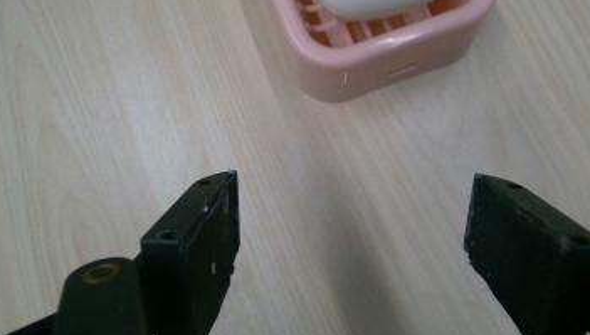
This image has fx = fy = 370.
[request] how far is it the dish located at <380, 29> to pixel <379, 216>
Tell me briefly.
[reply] 7.7 cm or so.
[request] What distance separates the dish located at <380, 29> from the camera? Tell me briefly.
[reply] Maybe 14.7 cm.
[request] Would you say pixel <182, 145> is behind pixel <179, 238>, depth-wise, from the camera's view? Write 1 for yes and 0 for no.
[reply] 1
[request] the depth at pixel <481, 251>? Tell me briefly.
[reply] Roughly 8.8 cm.
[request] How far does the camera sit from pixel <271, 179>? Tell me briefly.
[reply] 16.1 cm from the camera.
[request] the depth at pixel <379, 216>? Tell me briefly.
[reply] Pixel <379, 216> sits about 15.5 cm away.
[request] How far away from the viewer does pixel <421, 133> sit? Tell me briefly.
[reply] I'd say 15.9 cm.
